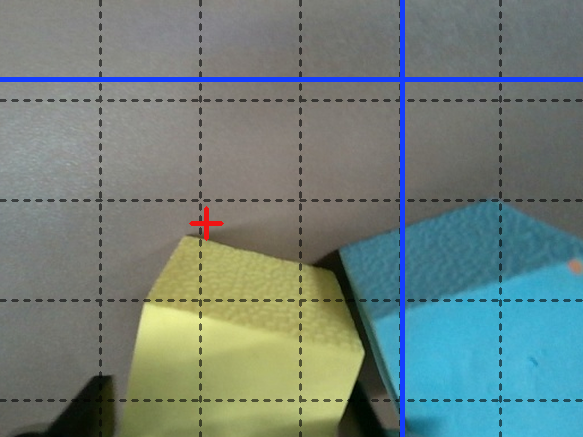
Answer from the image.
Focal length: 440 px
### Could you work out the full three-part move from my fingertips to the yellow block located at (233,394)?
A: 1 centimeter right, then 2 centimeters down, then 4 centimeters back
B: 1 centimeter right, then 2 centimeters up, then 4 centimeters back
B

